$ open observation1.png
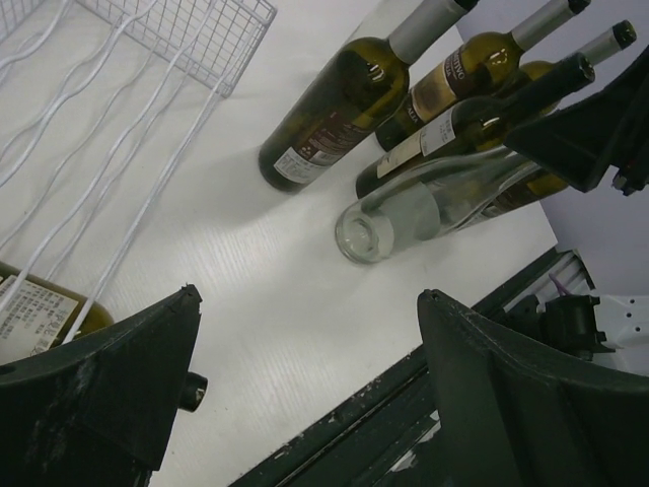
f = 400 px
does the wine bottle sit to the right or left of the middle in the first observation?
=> Right.
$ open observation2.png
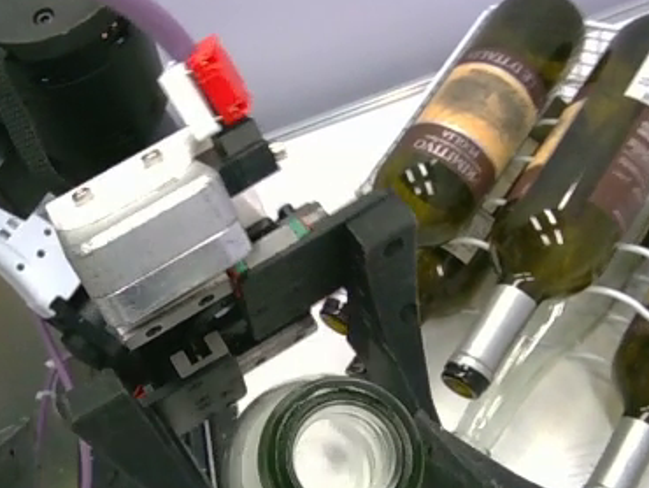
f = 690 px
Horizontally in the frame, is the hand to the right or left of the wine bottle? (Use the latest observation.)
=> Left.
